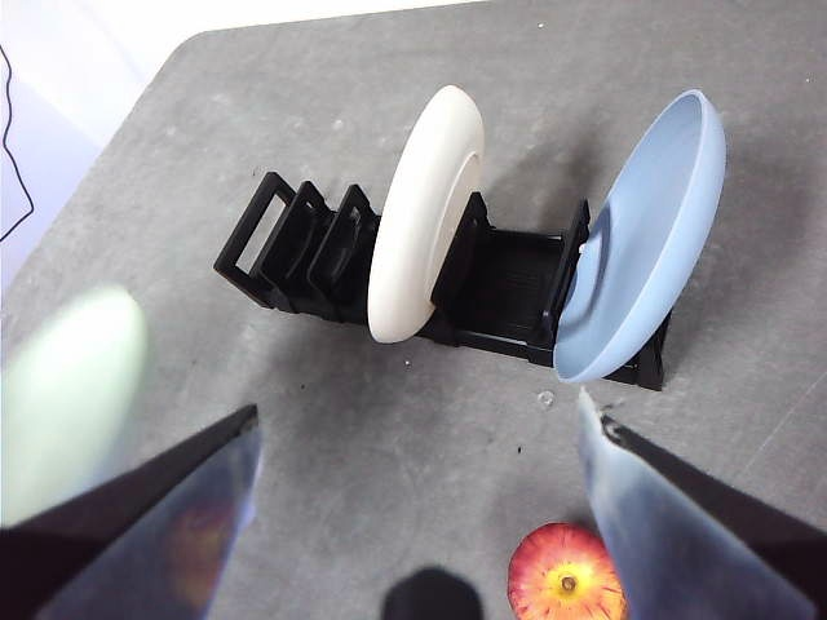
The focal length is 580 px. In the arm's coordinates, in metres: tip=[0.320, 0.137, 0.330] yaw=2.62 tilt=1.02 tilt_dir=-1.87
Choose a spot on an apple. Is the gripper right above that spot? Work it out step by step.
Apple: pixel (566, 587)
Going straight down, the gripper lands at: (571, 597)
Error right in the image ≈ -0.002 m
Error up in the image ≈ 0.005 m
Image right, in the arm's axes = (cos(yaw), sin(yaw)) = (cos(2.62), sin(2.62)) = (-0.867, 0.498)
Image up, in the arm's axes = (-sin(yaw), cos(yaw)) = (-0.498, -0.867)
Move = error right · image right + error up · image up = -0.002 · (-0.867, 0.498) + 0.005 · (-0.498, -0.867) = (-0.001, -0.005) m
Target = tip + move = (0.320, 0.137) + (-0.001, -0.005) = (0.319, 0.132) m
Distance to move = √((-0.001)² + (-0.005)²) = 0.005 m
Lined up (within 0.02 m)? 0.005 < 0.02, so yes
